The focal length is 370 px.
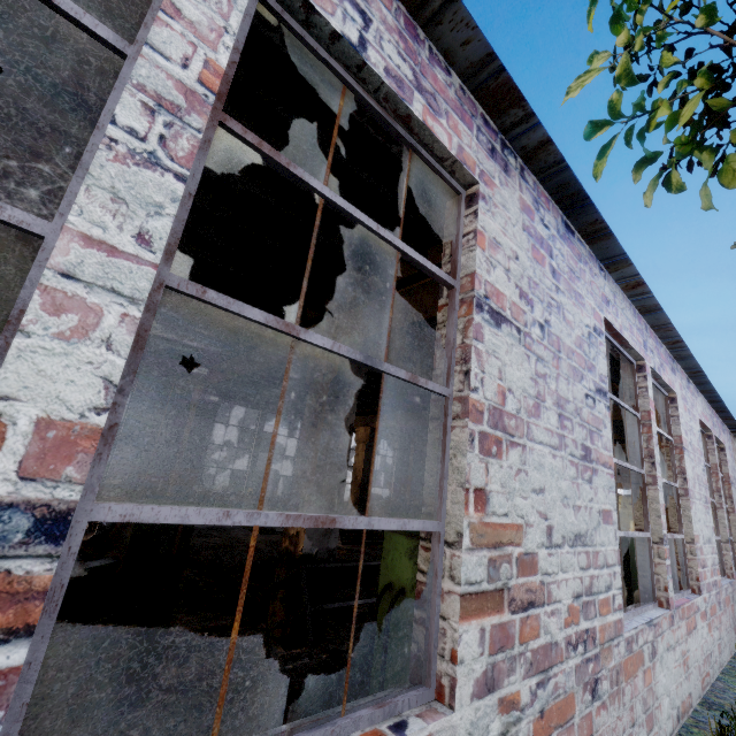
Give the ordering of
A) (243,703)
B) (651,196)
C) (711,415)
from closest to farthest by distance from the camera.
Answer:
(651,196)
(243,703)
(711,415)

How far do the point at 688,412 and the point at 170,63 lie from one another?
9.10 meters

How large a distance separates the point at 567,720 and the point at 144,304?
138 inches

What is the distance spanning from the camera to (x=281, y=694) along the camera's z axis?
3488mm

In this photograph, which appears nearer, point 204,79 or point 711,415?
point 204,79

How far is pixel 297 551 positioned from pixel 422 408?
7.87 m

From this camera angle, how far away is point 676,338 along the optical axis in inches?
240

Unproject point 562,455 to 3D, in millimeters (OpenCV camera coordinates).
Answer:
(1582, 714, 2986)

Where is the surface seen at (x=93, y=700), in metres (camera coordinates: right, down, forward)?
(-1.96, 2.38, 2.63)

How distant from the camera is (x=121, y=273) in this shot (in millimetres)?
1098

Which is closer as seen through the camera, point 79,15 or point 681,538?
point 79,15

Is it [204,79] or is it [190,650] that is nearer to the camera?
[204,79]

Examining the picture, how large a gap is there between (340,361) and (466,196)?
3017 mm

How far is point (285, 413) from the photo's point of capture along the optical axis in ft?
49.3

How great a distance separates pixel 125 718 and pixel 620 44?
5.43 m

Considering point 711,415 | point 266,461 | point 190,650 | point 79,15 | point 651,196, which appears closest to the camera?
point 79,15

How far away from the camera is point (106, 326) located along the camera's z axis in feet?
3.46

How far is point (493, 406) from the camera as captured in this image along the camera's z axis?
7.84 feet

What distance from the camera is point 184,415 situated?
12500 millimetres

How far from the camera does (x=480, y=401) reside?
7.51ft

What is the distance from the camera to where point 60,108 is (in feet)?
9.89

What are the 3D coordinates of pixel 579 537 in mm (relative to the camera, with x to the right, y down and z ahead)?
(1705, 1370, 2973)

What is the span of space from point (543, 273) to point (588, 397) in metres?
1.30
